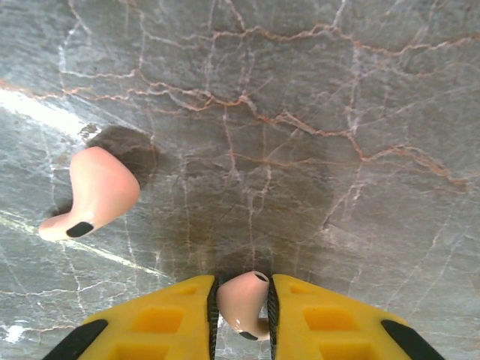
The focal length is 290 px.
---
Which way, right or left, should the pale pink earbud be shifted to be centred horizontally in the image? Right
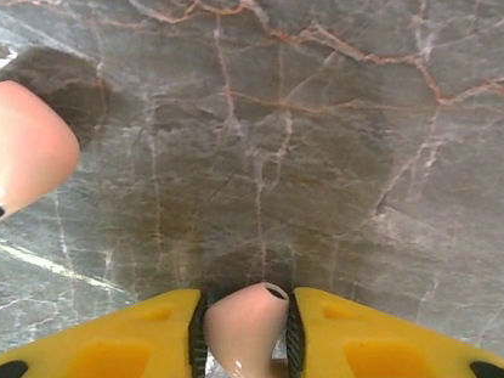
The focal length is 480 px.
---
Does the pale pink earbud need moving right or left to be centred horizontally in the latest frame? Right
